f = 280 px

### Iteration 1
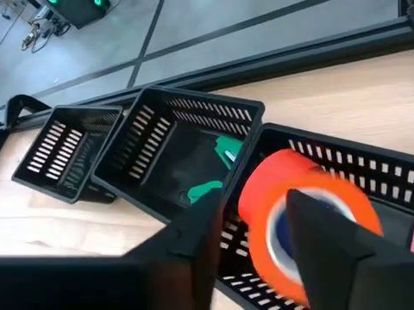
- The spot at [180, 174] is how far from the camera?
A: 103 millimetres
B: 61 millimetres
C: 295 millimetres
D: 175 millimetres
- C
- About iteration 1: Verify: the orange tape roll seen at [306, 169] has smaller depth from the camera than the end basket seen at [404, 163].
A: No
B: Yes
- A
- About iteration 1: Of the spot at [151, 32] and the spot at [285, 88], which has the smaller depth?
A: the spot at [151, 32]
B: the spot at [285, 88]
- B

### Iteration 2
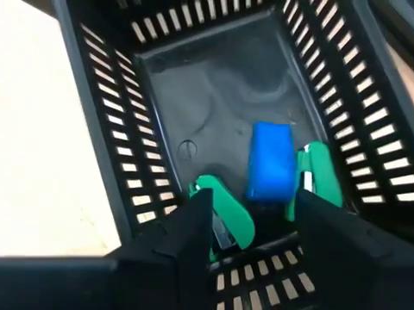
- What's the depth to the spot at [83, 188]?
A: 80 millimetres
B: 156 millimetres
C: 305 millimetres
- B
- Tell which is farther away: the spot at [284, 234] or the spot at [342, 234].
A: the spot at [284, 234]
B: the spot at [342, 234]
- A
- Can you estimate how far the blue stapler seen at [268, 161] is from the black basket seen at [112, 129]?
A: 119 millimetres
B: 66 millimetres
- B
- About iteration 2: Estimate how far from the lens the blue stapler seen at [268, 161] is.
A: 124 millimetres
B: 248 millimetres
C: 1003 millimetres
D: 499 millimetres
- A

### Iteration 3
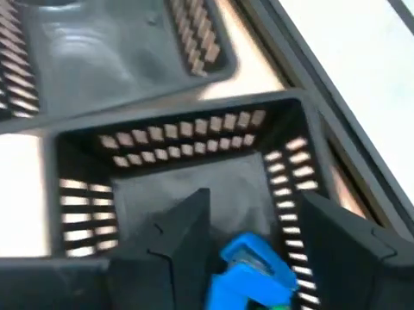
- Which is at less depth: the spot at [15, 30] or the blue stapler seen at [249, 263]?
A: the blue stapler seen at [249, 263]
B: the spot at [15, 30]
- A

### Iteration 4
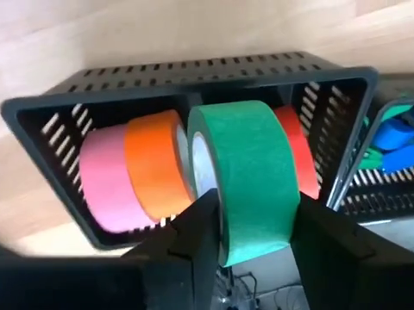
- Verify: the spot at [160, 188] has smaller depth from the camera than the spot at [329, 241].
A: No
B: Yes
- A
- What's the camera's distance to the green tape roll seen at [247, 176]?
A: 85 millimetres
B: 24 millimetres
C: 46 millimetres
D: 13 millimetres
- A
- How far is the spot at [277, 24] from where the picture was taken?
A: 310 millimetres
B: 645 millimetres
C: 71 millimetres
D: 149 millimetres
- D
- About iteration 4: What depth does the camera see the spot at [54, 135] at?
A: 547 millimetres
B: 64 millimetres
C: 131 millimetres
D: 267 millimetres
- C
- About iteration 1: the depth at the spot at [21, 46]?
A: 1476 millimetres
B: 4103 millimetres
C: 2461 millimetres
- B
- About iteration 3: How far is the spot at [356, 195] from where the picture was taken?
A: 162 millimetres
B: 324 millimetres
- A
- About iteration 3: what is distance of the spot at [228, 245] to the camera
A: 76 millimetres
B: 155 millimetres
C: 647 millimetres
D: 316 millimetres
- B
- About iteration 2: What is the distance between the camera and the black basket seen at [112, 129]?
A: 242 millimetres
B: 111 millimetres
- B
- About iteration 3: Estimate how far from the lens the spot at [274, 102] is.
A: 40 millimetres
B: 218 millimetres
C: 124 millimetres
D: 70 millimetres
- C
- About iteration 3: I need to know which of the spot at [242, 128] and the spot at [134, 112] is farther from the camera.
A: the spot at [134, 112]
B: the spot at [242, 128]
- B
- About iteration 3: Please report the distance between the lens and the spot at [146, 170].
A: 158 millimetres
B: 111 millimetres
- A
